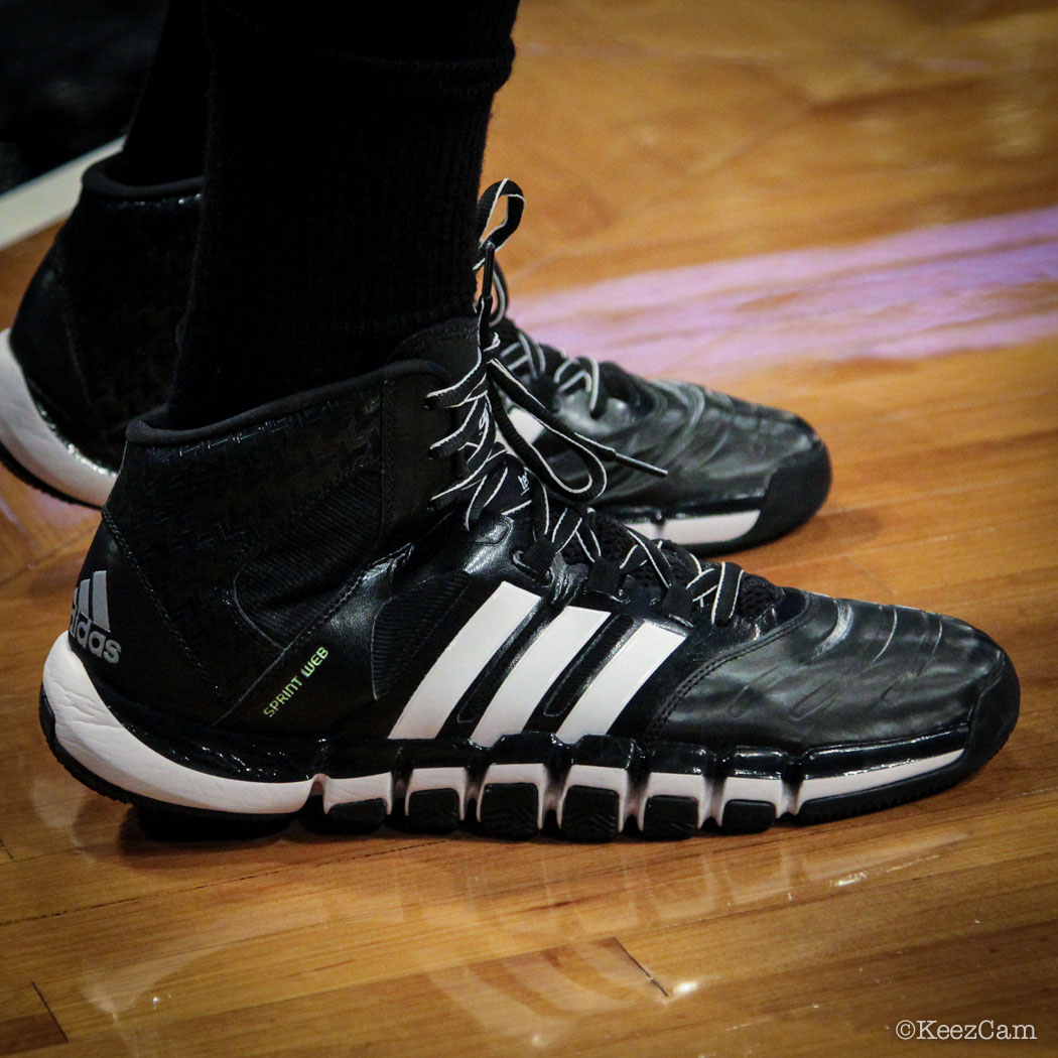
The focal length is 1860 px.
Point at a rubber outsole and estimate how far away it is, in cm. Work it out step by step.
Pixel: (573, 788)
Endpoints: (92, 788), (996, 752)
Size in the image = √((996 - 92)² + (788 - 752)²) = 905 px
Real size ≈ 30.7 cm
Distance = focal length · real size / size in the image = 1860 · 30.7 / 905 = 63.1 cm
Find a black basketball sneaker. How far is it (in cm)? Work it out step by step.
Pixel: (478, 638)
Endpoints: (85, 571), (1011, 719)
Size in the image = √((1011 - 85)² + (719 - 571)²) = 938 px
Real size ≈ 31.5 cm
Distance = focal length · real size / size in the image = 1860 · 31.5 / 938 = 62.5 cm
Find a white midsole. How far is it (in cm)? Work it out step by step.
Pixel: (284, 798)
Endpoints: (62, 747), (945, 766)
Size in the image = √((945 - 62)² + (766 - 747)²) = 883 px
Real size ≈ 29.7 cm
Distance = focal length · real size / size in the image = 1860 · 29.7 / 883 = 62.6 cm
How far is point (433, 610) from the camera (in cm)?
61.7
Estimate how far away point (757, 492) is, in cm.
81.5
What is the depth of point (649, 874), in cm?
62.2
